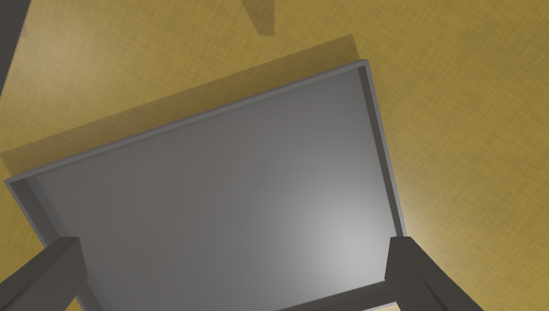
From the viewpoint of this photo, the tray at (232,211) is 21.1 cm away.
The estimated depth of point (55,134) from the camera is 19.4 cm.
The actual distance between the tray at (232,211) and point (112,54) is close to 12.0 cm.
